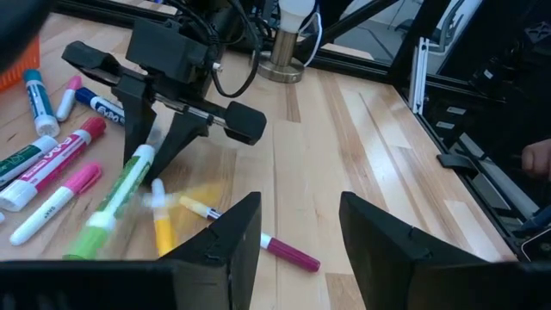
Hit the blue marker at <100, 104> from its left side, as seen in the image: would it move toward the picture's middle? Yes.
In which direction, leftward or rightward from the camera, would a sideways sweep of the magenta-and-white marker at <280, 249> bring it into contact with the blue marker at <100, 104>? Leftward.
